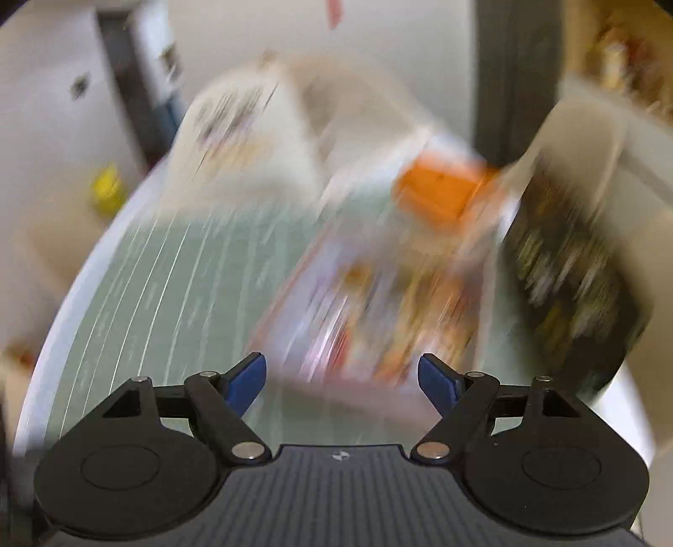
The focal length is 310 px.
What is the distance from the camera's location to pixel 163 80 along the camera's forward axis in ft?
9.607

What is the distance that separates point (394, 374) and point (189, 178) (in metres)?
0.539

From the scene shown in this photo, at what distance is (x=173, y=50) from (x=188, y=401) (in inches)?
85.69

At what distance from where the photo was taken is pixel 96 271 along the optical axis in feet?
1.686

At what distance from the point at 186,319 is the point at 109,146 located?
9.739 feet

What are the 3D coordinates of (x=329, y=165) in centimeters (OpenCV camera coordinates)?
(-1.7, -20.7, 52.6)

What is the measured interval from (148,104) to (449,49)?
348.3 cm

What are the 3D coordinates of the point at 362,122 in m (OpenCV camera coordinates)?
(0.053, -0.369, 0.654)

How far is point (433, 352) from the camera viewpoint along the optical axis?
27.8cm

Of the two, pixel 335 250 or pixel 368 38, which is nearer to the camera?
pixel 335 250

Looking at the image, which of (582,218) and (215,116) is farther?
(215,116)

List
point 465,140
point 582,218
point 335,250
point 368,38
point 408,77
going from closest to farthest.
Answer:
point 582,218, point 335,250, point 368,38, point 408,77, point 465,140

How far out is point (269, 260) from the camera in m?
0.443

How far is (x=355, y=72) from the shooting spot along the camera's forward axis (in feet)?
2.045

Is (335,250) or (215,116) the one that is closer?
(335,250)

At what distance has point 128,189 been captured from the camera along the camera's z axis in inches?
97.22

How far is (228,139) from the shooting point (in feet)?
1.717

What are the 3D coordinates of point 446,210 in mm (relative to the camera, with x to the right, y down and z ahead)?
(143, -97, 394)

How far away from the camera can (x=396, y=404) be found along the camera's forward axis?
0.888 ft

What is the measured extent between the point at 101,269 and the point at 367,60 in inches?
69.54

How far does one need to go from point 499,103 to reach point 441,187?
1.478 metres

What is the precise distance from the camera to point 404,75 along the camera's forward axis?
157.7 cm

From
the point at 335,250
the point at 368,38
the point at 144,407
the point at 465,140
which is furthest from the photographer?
the point at 465,140
